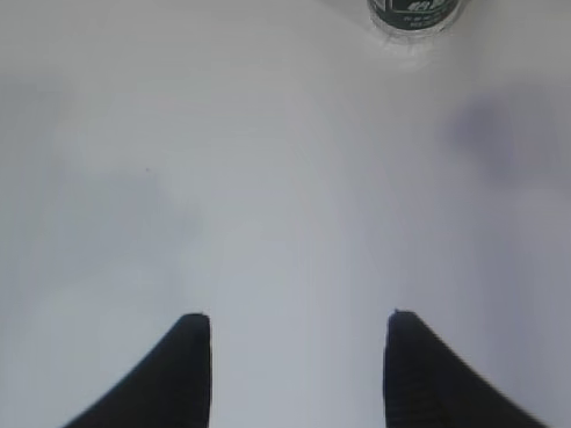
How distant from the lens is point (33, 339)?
1.285 ft

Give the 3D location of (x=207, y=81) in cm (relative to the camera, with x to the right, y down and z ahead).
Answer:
(-5.5, -9.3, 40.1)

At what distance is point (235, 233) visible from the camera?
38.1 centimetres

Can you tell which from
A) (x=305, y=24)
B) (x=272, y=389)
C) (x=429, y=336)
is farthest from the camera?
(x=305, y=24)

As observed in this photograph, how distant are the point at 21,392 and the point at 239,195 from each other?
0.20 m

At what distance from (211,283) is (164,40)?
179 mm

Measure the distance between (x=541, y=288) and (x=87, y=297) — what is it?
292 millimetres

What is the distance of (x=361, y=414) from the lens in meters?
0.35

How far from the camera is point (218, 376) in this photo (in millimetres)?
369

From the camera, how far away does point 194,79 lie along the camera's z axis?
1.322 feet

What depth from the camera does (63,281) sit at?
0.40m

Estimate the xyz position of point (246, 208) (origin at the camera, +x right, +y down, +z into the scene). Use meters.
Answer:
(-0.026, -0.004, 0.383)

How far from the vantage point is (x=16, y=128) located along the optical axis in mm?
417

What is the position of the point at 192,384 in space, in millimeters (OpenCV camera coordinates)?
(-16, 29, 100)

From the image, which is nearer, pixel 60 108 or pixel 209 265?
pixel 209 265

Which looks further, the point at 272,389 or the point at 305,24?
the point at 305,24

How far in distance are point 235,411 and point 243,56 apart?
0.782ft

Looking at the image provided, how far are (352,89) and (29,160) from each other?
0.771 feet

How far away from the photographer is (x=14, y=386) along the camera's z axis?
389mm

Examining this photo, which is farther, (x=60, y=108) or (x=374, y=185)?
(x=60, y=108)

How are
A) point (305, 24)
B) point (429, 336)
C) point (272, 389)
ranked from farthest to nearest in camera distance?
point (305, 24) → point (272, 389) → point (429, 336)

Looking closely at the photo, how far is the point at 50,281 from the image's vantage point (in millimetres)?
396
